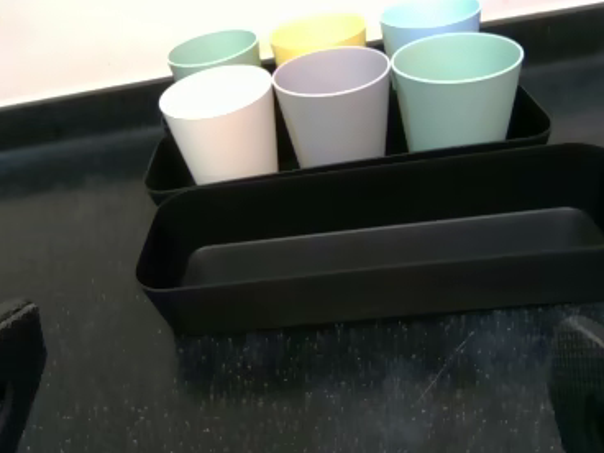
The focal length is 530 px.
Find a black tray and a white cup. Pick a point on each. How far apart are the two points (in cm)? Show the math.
Black tray: pixel (532, 225), depth: about 31.0 cm
White cup: pixel (215, 143), depth: about 33.6 cm
Difference in the image plane: about 19.5 cm
Depth difference = 33.6 - 31.0 = 2.6 cm
Distance = sqrt(difference in the image plane^2 + depth difference^2) = sqrt(19.5^2 + 2.6^2) = 19.7 cm
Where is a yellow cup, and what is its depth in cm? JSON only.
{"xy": [317, 32], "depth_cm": 43.6}
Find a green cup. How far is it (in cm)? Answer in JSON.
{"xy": [222, 48], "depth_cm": 44.6}
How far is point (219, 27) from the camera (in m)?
0.479
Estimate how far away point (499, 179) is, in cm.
31.3
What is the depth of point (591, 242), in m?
0.291
